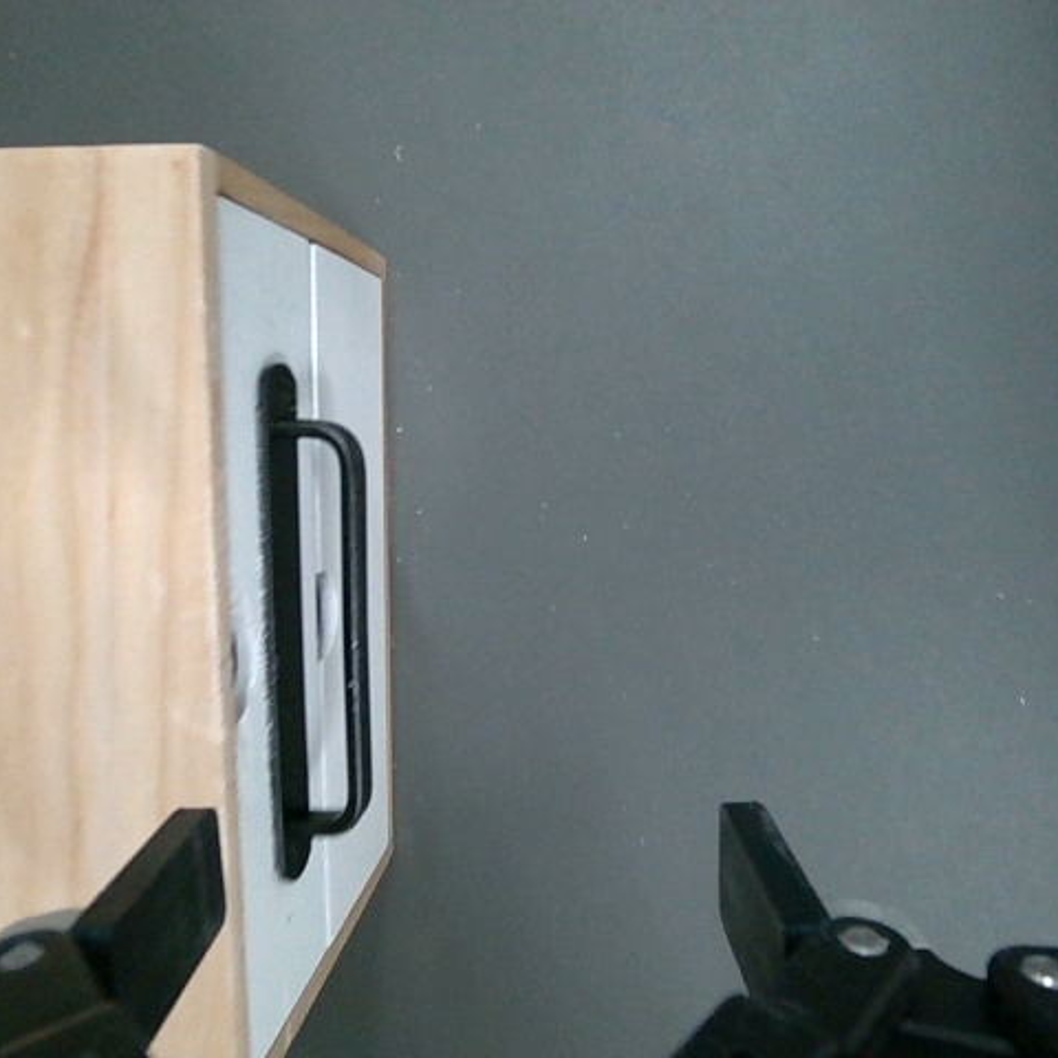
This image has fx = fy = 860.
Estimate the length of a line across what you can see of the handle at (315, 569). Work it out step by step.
Real size ≈ 17.0 cm
Edge pixels: (311, 421), (324, 835)
Size in the image = √((324 - 311)² + (835 - 421)²) = 414 px
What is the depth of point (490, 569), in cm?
48.8
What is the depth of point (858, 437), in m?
0.46
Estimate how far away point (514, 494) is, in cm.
48.0
